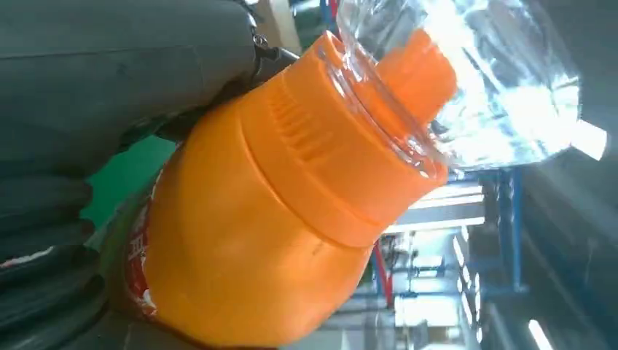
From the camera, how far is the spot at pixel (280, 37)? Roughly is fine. 88 cm
